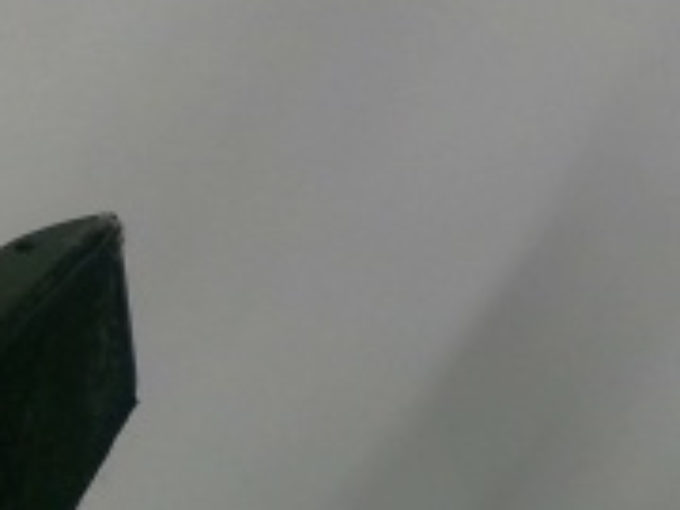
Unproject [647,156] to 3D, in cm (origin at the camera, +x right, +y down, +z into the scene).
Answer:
(6.4, -2.0, 16.3)

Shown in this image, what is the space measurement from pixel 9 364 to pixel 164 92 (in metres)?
0.143

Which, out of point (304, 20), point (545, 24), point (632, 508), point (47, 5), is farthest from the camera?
point (47, 5)

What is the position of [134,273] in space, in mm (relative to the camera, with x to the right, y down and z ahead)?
(-48, 4, 201)

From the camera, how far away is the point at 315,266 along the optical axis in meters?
0.185

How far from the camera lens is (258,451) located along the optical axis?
0.182m

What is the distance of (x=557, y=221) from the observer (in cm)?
16.8

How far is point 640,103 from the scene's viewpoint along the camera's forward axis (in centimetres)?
16.6

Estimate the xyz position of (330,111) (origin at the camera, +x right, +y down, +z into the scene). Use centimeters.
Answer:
(-0.2, -3.4, 19.0)

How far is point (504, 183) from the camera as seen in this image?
173mm

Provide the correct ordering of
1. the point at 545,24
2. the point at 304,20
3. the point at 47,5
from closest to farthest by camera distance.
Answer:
the point at 545,24 → the point at 304,20 → the point at 47,5

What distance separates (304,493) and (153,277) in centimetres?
6.2

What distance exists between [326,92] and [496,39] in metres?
0.041

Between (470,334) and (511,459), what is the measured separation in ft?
0.085

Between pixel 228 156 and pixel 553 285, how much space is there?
8.2 cm

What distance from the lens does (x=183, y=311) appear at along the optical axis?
19.4 centimetres

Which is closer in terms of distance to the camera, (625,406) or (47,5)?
(625,406)

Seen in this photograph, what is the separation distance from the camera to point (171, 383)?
0.628 feet

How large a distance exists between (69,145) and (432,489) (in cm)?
12.4

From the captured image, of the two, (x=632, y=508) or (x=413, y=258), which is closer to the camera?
(x=632, y=508)

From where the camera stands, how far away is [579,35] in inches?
6.79

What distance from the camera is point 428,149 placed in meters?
0.180

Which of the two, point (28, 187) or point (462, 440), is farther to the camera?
point (28, 187)
